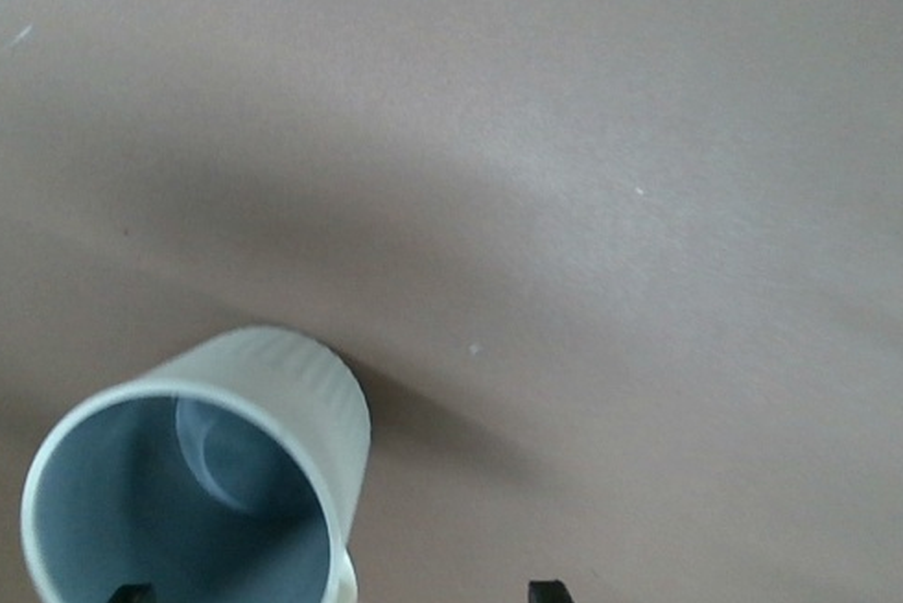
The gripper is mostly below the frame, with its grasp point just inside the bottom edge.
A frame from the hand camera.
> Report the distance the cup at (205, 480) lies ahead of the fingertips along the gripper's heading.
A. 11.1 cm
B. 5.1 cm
A.
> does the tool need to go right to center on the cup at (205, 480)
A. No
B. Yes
A.
